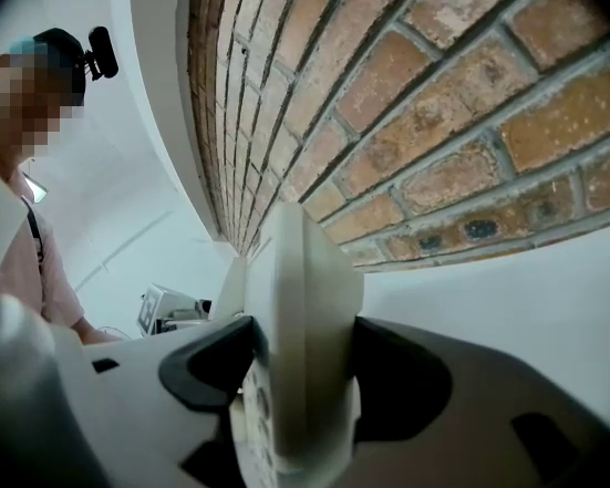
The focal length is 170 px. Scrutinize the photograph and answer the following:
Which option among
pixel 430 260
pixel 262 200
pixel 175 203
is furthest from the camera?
pixel 175 203

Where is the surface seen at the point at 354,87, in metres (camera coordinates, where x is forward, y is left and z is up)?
(0.127, -0.052, 0.158)

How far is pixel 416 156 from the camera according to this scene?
134 millimetres

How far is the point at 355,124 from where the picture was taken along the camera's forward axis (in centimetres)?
15.6

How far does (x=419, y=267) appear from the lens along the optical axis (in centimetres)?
21.2

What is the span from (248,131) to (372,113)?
0.270m

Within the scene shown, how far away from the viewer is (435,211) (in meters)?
0.153

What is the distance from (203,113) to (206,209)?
2.796 feet

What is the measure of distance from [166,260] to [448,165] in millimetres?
2459

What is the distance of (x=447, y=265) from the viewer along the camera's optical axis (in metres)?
0.174

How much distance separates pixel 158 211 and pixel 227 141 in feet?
7.240

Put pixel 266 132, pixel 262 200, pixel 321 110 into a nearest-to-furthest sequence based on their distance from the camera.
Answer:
pixel 321 110 < pixel 266 132 < pixel 262 200

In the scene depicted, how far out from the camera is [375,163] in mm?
171

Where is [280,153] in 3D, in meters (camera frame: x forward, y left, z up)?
(0.276, 0.044, 0.164)

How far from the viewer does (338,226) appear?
0.958 ft

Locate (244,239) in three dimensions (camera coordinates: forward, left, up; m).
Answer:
(1.041, 0.393, 0.027)

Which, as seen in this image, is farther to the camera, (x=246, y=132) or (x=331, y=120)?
(x=246, y=132)

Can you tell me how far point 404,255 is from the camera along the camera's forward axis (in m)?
0.221

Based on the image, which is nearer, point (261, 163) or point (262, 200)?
point (261, 163)

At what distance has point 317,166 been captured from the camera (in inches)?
9.34

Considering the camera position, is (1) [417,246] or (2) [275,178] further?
(2) [275,178]

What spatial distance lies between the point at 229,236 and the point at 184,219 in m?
0.959

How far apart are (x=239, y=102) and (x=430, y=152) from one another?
1.125 ft
